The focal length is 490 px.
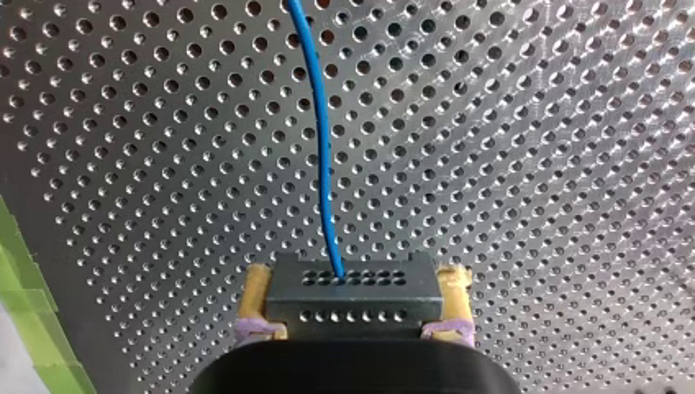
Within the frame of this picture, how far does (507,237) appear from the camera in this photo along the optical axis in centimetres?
38.3

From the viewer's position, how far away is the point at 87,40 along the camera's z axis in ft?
0.96

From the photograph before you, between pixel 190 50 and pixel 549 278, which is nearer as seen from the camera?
pixel 190 50

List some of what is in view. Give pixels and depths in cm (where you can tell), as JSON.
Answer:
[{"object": "blue cable", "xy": [325, 140]}, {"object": "black connector", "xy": [353, 299], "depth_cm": 10.9}]

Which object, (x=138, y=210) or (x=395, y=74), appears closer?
(x=395, y=74)

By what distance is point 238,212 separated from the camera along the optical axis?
0.37 m

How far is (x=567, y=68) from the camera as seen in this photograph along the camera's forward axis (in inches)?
12.13

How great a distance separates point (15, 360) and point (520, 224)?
0.46 metres

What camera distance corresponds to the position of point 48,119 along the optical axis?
0.32 meters

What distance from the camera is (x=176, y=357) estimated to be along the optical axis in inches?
17.57

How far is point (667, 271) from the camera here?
0.40 m

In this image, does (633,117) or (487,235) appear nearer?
(633,117)

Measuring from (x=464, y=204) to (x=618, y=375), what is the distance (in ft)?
0.86

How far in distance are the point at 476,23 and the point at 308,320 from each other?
0.790ft

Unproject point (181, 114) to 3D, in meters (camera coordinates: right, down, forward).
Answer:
(-0.111, -0.063, 0.325)

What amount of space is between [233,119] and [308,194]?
0.07 meters

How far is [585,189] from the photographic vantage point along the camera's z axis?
0.36 m

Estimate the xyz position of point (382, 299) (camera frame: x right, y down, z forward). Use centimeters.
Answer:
(0.7, 2.0, 10.9)
